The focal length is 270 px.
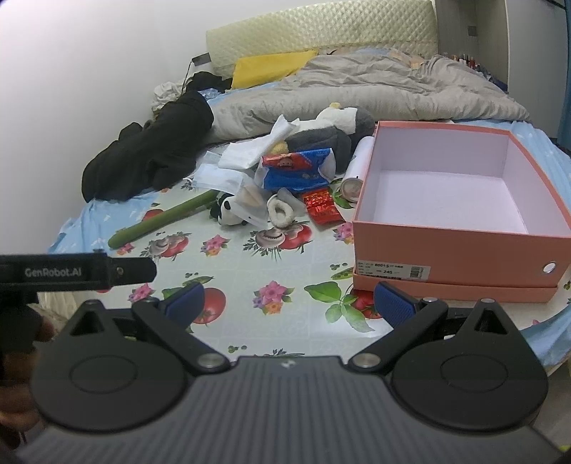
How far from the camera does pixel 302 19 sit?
60.89 inches

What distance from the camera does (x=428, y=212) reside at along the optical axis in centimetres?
43.0

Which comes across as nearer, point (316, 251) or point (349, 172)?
point (316, 251)

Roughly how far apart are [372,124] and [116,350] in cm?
66.3

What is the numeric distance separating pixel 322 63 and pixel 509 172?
1.012 metres

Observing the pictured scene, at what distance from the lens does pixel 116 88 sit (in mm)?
1382

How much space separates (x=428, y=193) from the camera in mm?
471

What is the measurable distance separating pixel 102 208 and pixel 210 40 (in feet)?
5.744

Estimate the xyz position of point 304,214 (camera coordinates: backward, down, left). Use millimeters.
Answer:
(-507, -17, -31)

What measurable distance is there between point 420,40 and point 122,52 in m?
2.202

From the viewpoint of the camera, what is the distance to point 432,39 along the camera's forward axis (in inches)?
55.86

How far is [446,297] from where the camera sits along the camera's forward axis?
0.292 metres

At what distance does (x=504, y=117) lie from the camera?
2.118 ft

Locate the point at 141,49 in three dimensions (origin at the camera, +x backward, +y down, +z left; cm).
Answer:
(-153.3, -138.2, 116.8)

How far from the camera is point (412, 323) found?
0.077 m

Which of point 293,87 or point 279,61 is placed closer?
point 293,87

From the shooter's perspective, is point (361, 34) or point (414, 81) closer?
point (414, 81)

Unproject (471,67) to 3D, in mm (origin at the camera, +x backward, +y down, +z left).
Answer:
(-1353, -1150, -1345)

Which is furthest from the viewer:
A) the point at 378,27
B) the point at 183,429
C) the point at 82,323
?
the point at 378,27

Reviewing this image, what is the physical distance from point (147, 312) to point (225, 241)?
0.418 meters

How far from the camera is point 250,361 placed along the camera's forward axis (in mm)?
61

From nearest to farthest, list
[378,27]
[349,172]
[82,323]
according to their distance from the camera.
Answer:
[82,323] < [349,172] < [378,27]

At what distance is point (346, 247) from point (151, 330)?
36.9 centimetres
